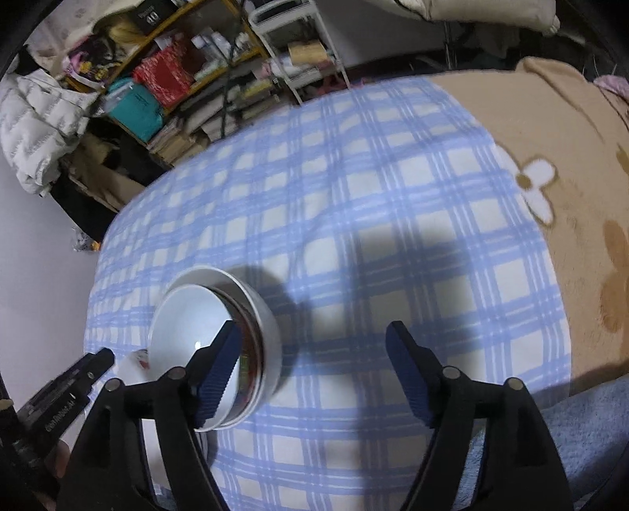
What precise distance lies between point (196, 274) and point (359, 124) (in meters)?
0.233

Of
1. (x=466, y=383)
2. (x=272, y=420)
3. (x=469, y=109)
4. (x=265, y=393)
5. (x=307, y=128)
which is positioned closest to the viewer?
(x=466, y=383)

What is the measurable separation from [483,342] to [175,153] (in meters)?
1.204

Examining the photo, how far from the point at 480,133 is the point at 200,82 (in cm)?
96.0

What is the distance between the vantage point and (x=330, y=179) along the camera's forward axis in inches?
9.12

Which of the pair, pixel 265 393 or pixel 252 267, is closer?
pixel 265 393

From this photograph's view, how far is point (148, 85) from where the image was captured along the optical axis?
0.583 m

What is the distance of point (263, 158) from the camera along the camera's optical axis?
29.5cm

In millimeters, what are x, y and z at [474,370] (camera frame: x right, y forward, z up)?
(112, 129, -76)

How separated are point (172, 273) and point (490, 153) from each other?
0.390m

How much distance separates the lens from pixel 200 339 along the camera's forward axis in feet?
0.612

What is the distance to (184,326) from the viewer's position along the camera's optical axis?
0.183m

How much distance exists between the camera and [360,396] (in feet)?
0.517

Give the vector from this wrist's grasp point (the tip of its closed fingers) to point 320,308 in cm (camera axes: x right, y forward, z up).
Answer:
(0.4, 6.5, -0.2)

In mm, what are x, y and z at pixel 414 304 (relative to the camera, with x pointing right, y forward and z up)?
(73, 164, -32)

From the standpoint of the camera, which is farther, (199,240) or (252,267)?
(199,240)

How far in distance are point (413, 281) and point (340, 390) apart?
10.0 centimetres

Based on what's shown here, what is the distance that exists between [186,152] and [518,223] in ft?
3.847

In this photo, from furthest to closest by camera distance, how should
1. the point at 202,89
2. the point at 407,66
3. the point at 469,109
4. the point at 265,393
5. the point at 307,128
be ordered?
1. the point at 407,66
2. the point at 202,89
3. the point at 307,128
4. the point at 469,109
5. the point at 265,393

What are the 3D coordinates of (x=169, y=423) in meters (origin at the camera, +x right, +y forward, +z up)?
(-0.041, 0.048, -0.046)

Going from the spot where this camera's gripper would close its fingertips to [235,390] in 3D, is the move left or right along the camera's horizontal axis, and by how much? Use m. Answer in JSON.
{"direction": "left", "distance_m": 0.048}

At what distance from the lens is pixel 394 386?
5.91 inches

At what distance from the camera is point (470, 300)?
0.146 m

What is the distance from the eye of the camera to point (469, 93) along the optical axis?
21.9 centimetres

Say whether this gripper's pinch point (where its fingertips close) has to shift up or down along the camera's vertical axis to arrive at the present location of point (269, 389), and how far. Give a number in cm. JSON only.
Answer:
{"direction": "down", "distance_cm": 5.5}

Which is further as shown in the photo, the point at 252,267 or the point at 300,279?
the point at 252,267

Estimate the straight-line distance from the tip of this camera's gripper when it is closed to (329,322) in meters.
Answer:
0.061
